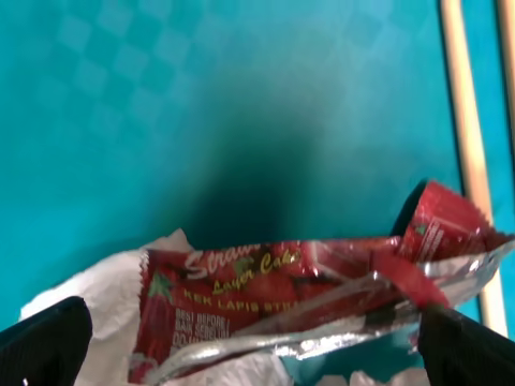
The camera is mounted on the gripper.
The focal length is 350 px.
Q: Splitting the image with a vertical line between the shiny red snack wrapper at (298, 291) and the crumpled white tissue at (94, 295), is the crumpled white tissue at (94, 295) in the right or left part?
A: left
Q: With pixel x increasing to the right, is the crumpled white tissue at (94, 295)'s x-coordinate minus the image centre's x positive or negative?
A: negative
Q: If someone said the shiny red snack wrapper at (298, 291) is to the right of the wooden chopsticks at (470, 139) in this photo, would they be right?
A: no
